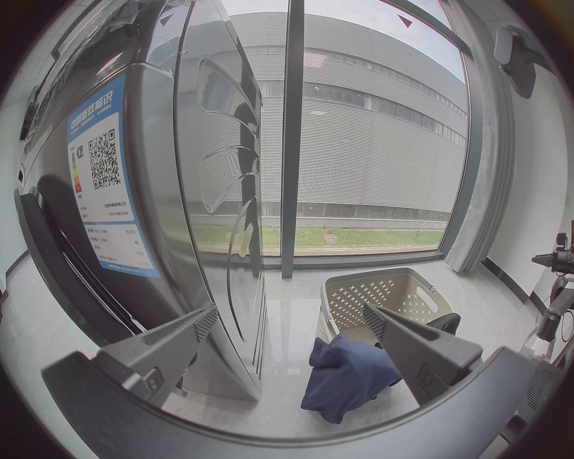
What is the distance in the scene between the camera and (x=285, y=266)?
34.30 inches

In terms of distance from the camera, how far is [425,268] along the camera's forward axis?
961 mm

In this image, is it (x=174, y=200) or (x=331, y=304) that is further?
(x=331, y=304)

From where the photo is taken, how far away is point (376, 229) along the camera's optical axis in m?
0.984

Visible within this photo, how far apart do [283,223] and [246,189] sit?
1.639ft

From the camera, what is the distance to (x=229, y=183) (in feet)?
0.561

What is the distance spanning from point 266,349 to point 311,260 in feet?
1.992

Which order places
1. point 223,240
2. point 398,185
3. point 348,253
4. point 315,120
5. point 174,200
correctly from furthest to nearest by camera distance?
point 348,253, point 398,185, point 315,120, point 223,240, point 174,200

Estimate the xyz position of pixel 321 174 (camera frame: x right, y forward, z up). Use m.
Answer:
(0.193, 0.816, 0.298)

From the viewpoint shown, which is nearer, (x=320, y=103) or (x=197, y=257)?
(x=197, y=257)

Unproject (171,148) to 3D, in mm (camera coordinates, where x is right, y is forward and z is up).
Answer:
(-63, 67, 45)

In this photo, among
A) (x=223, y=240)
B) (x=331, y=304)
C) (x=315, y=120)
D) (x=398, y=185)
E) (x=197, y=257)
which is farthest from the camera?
(x=398, y=185)

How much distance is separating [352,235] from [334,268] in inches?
10.00

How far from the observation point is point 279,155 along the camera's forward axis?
0.712m

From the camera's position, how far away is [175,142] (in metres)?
0.070

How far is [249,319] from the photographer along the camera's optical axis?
0.909ft

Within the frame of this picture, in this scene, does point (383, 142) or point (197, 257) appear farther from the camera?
point (383, 142)

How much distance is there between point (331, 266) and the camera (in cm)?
99.0

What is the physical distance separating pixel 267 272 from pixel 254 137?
2.631 feet

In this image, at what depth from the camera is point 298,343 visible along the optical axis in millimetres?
553

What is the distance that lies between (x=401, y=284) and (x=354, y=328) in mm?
287

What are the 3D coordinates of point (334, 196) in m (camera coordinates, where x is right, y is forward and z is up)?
(0.276, 0.871, 0.192)
